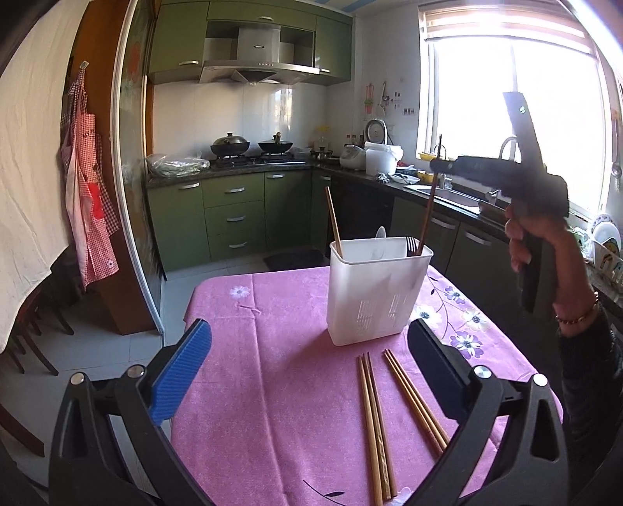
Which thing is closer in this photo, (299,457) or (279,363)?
(299,457)

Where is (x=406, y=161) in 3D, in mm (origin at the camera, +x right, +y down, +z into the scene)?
(761, -736, 1660)

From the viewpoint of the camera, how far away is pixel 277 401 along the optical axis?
0.891 ft

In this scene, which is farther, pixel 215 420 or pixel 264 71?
pixel 264 71

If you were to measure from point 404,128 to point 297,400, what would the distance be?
1925 mm

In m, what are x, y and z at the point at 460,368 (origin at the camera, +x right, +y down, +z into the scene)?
(0.057, 0.043, 0.070)

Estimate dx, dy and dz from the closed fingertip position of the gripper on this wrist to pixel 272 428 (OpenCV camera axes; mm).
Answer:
(-44, 177, 105)

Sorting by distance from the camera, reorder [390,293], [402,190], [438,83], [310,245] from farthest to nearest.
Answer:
[310,245] > [438,83] > [402,190] > [390,293]

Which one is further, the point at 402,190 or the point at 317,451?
the point at 402,190

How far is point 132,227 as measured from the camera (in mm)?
1008

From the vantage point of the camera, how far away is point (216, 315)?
0.415 meters

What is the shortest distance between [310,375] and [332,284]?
5.34 inches

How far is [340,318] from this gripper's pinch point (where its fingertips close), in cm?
21.3

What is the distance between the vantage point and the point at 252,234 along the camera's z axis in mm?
1891

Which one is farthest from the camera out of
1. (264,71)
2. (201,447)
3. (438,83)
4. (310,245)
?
(310,245)

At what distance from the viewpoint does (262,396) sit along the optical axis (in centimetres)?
27.7

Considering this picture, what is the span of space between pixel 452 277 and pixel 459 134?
1.112m

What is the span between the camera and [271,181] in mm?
1761

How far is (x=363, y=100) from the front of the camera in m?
1.837

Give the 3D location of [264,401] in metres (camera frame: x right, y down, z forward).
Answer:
(-0.059, 0.192, 0.271)

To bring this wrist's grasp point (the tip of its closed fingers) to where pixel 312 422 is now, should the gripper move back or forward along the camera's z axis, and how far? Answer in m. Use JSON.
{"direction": "forward", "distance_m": 0.116}

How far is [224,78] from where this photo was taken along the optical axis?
5.142 ft

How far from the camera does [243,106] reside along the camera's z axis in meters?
1.835

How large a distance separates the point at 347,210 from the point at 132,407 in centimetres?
160.5

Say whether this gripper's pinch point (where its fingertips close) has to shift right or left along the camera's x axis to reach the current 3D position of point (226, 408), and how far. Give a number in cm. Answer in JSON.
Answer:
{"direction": "left", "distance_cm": 10.7}

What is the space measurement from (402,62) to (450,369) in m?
2.156

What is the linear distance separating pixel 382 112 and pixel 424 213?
1.222m
